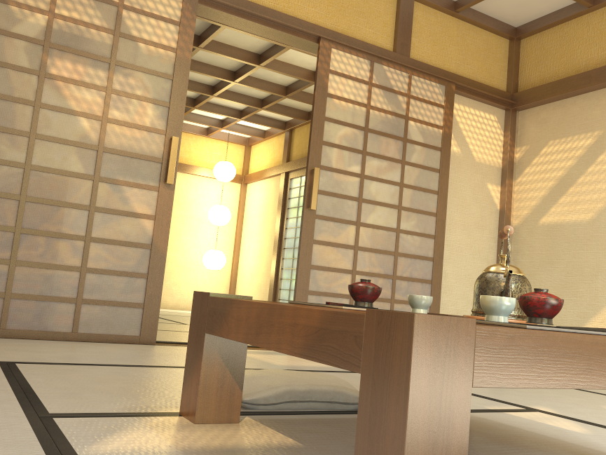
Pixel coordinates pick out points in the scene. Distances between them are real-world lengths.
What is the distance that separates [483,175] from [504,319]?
14.2ft

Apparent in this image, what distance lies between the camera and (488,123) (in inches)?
215

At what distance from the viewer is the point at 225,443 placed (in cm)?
149

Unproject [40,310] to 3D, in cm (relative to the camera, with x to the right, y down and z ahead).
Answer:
(-147, 46, 352)

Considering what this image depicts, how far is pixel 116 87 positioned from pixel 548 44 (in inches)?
145

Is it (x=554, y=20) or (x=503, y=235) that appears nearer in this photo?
(x=503, y=235)

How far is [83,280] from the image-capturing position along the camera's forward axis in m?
3.63

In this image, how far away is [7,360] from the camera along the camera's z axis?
8.33ft

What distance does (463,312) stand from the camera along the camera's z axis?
17.1 feet

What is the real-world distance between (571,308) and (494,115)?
182 centimetres

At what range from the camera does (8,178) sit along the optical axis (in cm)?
348

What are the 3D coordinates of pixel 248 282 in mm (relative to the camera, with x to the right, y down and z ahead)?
(-882, 884, 10095)

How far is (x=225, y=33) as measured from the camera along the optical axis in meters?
6.51

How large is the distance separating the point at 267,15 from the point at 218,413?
332 cm

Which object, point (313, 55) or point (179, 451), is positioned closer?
point (179, 451)

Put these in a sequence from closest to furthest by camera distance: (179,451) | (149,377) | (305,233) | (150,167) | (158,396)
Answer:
(179,451), (158,396), (149,377), (150,167), (305,233)

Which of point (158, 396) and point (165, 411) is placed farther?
point (158, 396)

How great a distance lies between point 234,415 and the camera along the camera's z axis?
1.72 m

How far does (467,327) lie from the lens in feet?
3.28

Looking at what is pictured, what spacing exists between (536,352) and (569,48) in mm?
4782

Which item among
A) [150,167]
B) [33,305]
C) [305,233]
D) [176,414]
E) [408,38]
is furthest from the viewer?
[408,38]

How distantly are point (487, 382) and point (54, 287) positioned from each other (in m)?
3.07

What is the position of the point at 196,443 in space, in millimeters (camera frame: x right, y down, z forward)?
(-248, 503, 1461)
